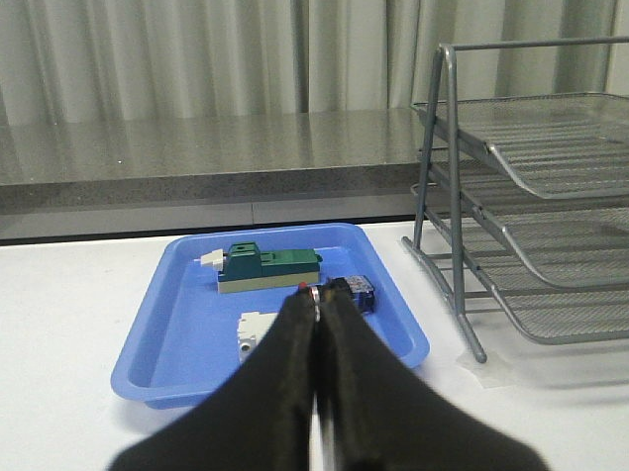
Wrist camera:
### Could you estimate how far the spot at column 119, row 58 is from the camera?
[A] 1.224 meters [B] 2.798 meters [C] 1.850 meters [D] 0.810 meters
A

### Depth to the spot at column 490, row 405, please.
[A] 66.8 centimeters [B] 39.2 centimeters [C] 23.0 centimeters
B

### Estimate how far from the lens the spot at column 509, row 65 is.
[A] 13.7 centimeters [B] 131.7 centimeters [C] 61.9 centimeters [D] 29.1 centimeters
B

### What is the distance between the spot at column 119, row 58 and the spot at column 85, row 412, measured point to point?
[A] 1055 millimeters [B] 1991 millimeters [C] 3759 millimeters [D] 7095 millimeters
A

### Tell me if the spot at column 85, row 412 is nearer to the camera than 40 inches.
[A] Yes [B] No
A

